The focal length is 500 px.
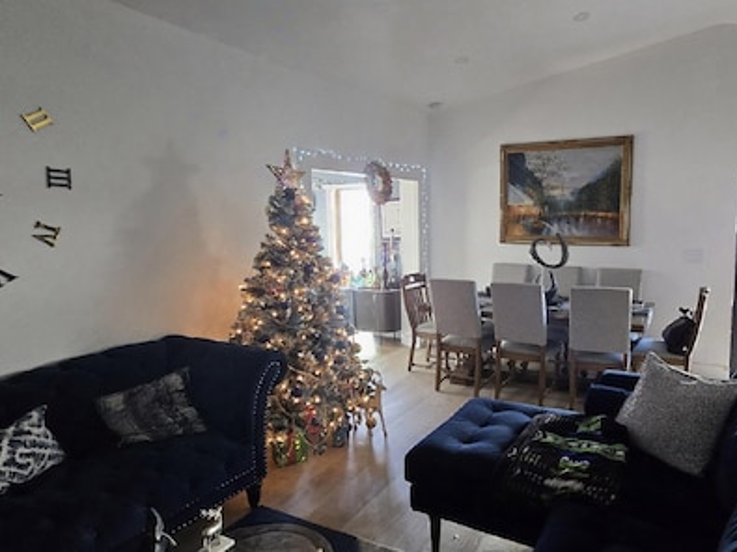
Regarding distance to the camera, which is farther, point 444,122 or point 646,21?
point 444,122

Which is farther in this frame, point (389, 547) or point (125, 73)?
point (125, 73)

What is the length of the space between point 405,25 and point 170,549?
3.35 meters

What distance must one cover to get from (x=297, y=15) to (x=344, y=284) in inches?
70.0

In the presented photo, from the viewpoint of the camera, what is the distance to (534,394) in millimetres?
4138

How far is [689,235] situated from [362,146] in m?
3.30

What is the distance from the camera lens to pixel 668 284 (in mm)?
4513

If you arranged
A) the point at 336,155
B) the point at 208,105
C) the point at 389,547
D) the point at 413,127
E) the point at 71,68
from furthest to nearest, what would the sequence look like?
1. the point at 413,127
2. the point at 336,155
3. the point at 208,105
4. the point at 71,68
5. the point at 389,547

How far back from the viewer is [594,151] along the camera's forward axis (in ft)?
15.7

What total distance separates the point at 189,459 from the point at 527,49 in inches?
156

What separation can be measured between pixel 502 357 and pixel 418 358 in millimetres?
1583

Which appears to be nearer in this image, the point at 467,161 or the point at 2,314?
the point at 2,314

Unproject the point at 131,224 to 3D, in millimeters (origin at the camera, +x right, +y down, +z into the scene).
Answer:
(-1385, -308, 3242)

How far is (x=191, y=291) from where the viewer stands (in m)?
3.60

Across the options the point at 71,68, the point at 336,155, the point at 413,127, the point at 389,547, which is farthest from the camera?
the point at 413,127

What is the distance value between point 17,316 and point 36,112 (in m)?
1.03

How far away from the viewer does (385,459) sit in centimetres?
322

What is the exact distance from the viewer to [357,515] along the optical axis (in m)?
2.63

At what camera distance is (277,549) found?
1778 mm

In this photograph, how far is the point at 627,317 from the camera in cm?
333

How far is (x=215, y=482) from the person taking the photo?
2.45 m

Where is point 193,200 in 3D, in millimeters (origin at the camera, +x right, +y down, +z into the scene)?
(-1149, -511, 3580)

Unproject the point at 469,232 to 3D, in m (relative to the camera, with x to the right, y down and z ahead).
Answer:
(1.20, -0.51, 5.68)
